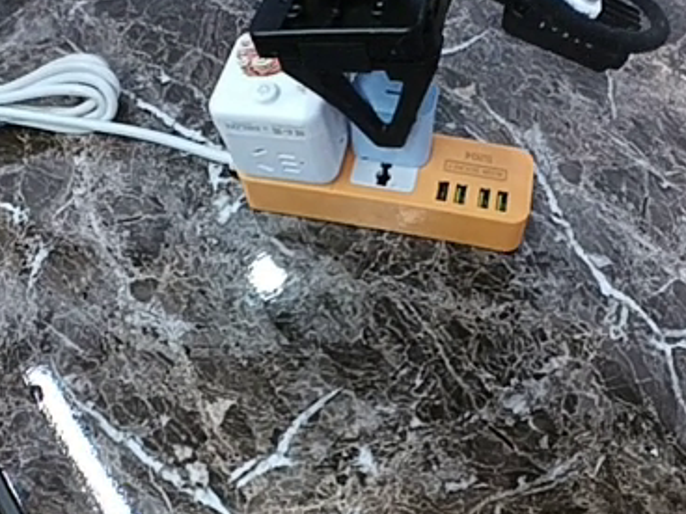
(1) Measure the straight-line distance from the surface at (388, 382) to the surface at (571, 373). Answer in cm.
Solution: Roughly 9.5 centimeters.
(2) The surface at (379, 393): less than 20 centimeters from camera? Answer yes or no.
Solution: no
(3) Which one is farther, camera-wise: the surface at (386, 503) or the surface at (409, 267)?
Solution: The surface at (409, 267), it's more distant.
